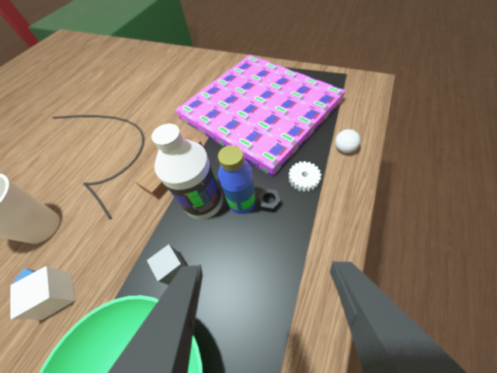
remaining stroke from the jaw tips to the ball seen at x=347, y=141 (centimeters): 28.6
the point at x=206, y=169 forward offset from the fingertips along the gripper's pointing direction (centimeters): 18.8
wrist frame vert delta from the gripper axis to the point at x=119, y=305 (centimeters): down 16.2
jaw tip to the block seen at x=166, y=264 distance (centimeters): 23.0
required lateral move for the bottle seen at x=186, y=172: left
